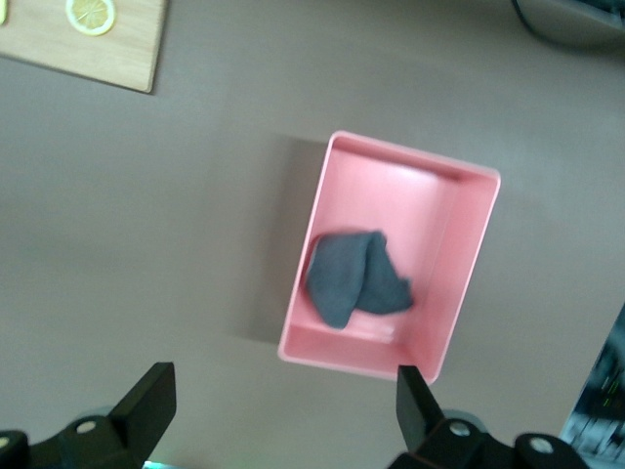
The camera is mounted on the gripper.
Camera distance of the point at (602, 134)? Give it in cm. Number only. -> 61.4
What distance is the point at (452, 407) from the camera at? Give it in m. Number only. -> 0.690
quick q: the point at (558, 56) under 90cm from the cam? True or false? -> True.
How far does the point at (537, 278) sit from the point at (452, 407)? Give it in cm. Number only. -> 27.9
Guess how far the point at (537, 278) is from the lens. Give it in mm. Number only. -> 655
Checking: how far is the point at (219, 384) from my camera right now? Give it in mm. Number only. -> 639
